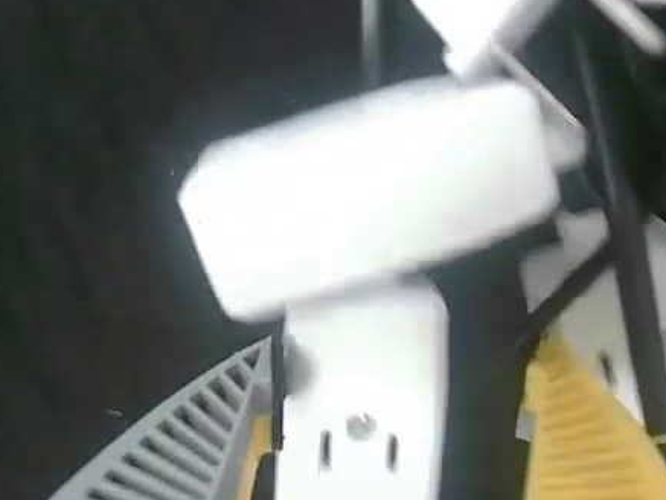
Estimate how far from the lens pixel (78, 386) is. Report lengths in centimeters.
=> Estimated at 14.4 centimeters.
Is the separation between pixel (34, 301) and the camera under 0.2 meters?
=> yes
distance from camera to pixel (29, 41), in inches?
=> Its depth is about 4.7 inches.
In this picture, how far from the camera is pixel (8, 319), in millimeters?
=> I'd estimate 139 millimeters.
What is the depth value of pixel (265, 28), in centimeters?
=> Its depth is about 11.5 centimeters.
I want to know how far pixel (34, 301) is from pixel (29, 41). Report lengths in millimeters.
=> Approximately 49 millimeters.
